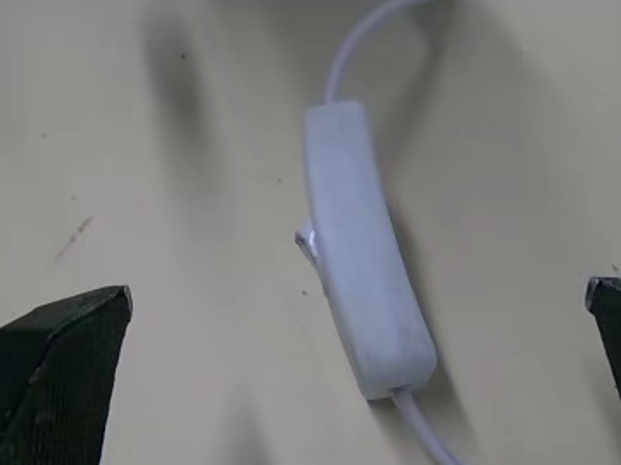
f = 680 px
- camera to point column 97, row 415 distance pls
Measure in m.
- 0.086 meters.
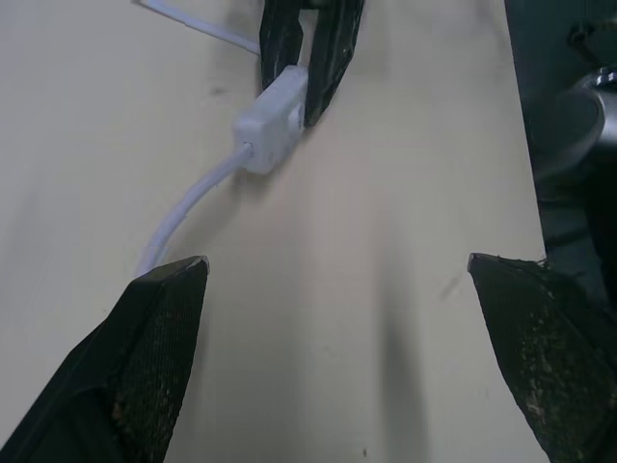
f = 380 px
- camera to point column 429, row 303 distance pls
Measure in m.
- 0.163 meters.
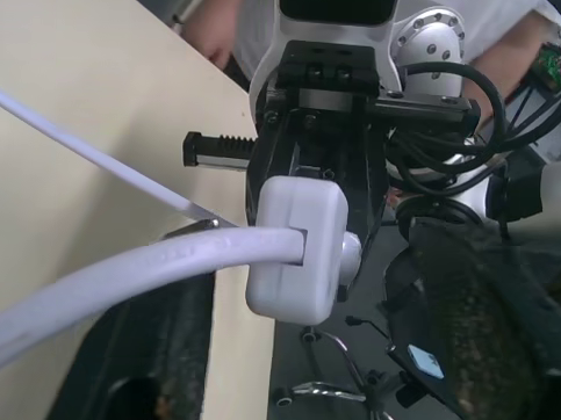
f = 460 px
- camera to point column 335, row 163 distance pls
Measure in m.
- 0.158 meters.
